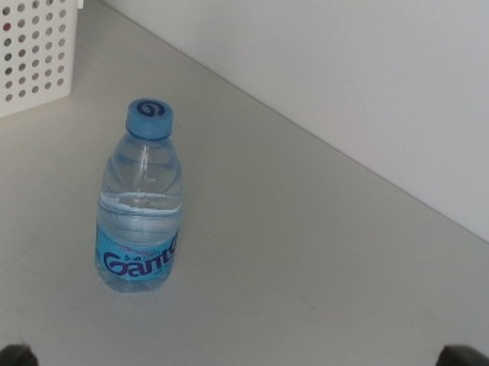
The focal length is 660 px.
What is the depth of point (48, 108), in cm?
73.1
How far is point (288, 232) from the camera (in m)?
0.643
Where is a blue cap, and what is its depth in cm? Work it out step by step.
Pixel: (149, 124)
Edge pixels: (126, 116), (171, 121)
Apparent size = √((171 − 126)² + (121 − 116)²) = 45 px
Physical size ≈ 3.1 cm
Distance = focal length × physical size / apparent size = 660 × 3.1 / 45 = 45.5 cm
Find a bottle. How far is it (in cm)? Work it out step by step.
Pixel: (142, 181)
Edge pixels: (100, 193), (181, 198)
Apparent size = √((181 − 100)² + (198 − 193)²) = 81 px
Physical size ≈ 6.0 cm
Distance = focal length × physical size / apparent size = 660 × 6.0 / 81 = 48.9 cm
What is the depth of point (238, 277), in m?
0.590
